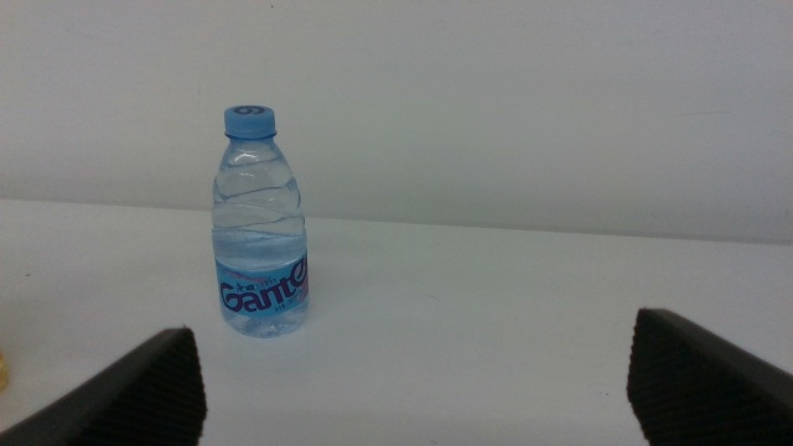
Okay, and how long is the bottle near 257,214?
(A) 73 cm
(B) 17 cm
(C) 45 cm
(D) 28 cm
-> (B)
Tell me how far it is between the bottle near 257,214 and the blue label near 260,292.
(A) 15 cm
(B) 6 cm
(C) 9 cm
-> (B)
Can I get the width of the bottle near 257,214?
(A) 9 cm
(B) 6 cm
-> (B)
